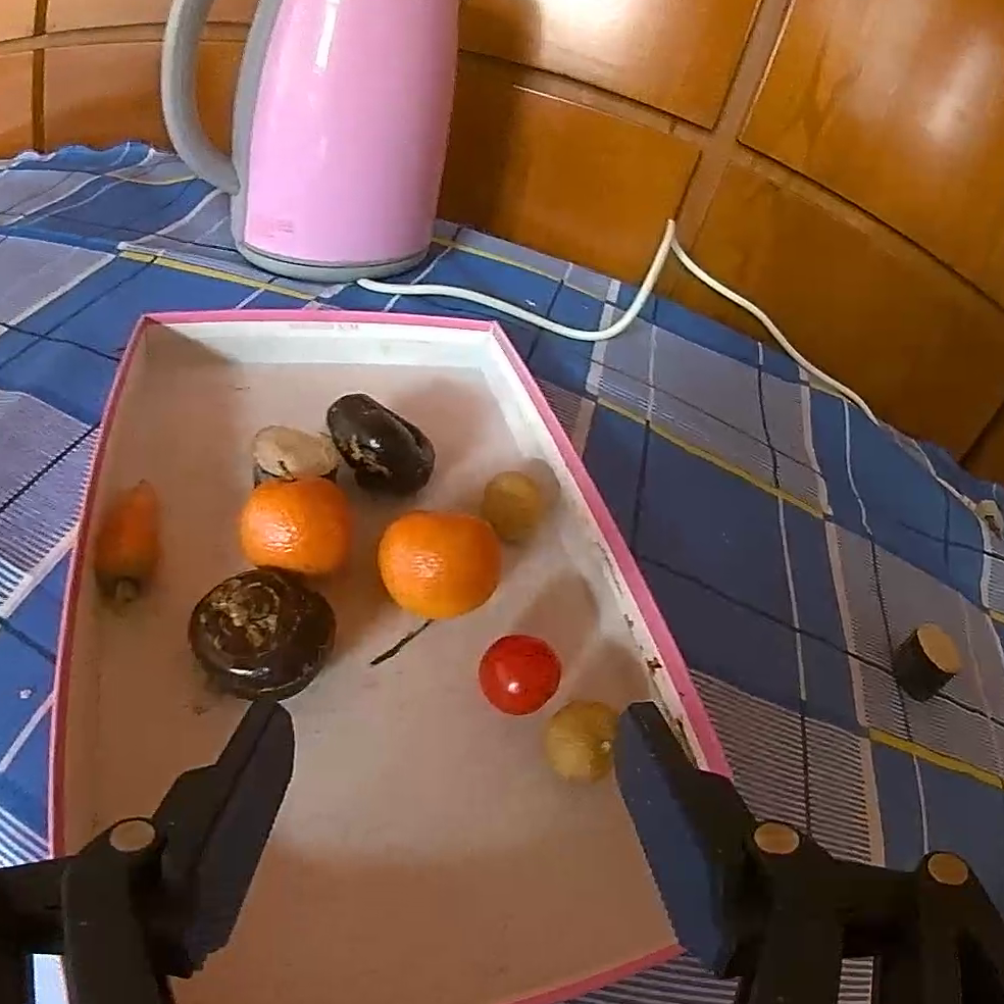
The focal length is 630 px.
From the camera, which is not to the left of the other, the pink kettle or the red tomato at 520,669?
the red tomato

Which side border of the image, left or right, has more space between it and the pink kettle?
right

